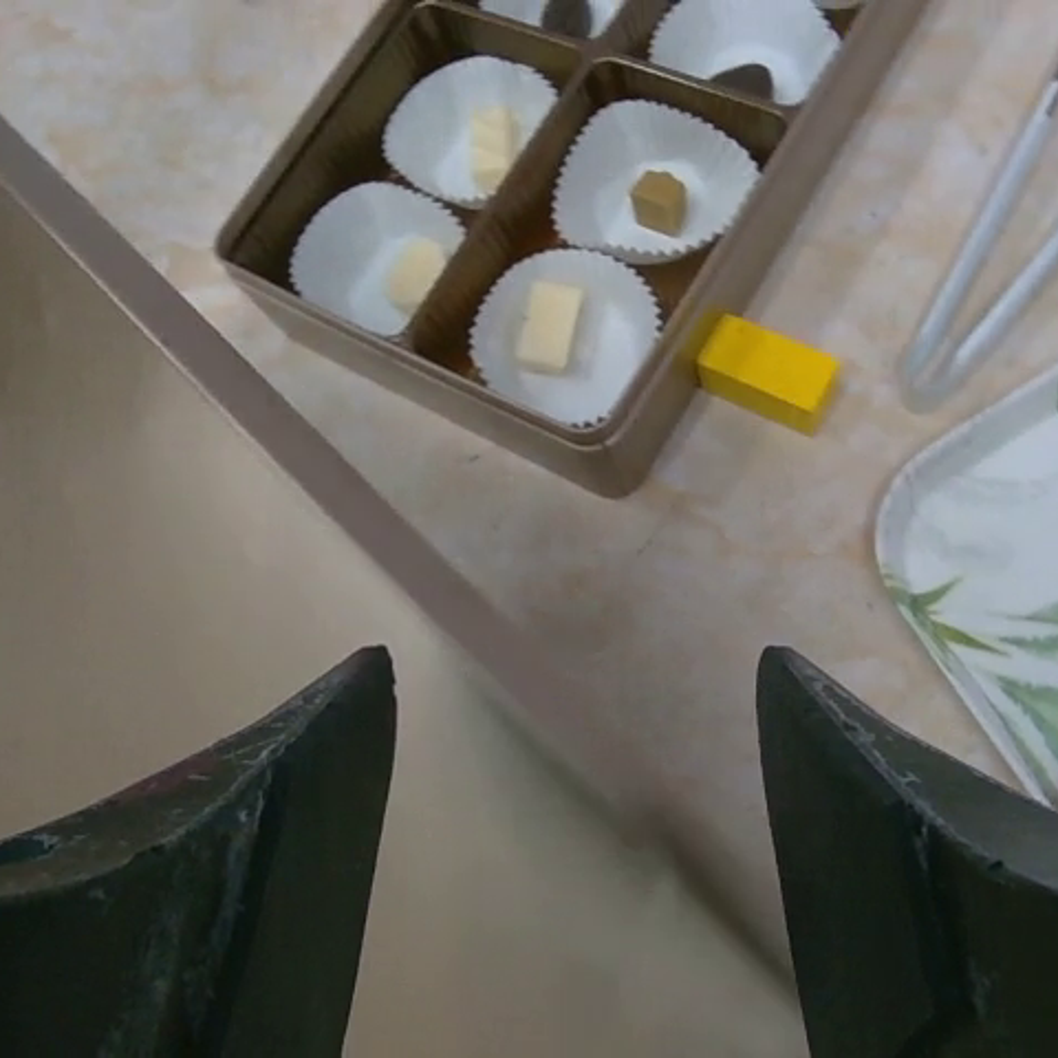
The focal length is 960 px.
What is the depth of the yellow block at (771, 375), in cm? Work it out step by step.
True span ≈ 5.2 cm
Opposite edges: (705, 348), (827, 398)
Apparent span = √((827 − 705)² + (398 − 348)²) = 132 px
Distance from the camera = focal length × true span ÷ apparent span = 960 × 5.2 ÷ 132 = 37.8 cm
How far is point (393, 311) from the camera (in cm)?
42.5
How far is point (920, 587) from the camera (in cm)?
35.2
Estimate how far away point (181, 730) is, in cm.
19.9
